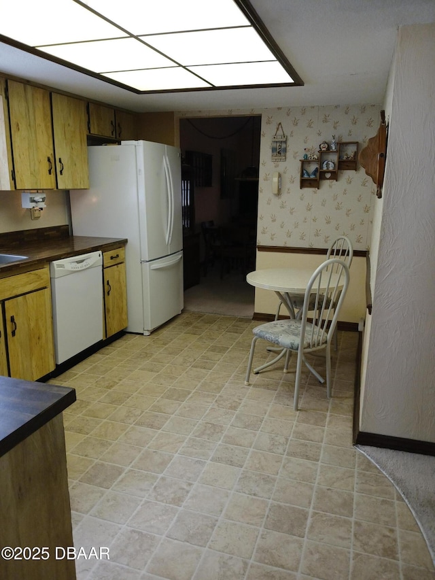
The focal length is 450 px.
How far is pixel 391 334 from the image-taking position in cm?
236

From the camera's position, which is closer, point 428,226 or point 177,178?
point 428,226

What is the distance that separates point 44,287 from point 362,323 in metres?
2.89

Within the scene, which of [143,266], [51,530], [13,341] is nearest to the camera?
[51,530]

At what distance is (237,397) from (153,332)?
5.14 ft

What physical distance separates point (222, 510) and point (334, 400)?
133 centimetres

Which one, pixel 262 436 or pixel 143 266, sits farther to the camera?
pixel 143 266

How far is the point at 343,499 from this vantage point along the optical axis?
2.09 metres

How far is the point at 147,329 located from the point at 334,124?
2.67m

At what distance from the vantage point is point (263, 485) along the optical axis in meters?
2.18

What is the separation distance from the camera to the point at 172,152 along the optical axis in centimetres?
438

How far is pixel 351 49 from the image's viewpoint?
8.20 ft

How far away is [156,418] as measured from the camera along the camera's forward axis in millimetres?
2783

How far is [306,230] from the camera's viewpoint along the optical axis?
454 cm

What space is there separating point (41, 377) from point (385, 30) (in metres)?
2.98

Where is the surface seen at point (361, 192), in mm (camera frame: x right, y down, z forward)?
(1390, -946, 4312)

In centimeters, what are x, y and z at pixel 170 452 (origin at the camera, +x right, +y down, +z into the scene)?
(-26, 89, 243)

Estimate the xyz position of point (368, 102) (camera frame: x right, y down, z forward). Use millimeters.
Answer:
(1384, -1717, 4082)

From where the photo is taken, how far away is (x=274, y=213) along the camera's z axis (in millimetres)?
4625

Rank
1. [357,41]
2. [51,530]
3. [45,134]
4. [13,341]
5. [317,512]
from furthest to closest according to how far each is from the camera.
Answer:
[45,134], [13,341], [357,41], [317,512], [51,530]

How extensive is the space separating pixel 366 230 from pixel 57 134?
9.58 ft

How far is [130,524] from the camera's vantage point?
75.6 inches

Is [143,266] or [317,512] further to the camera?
[143,266]
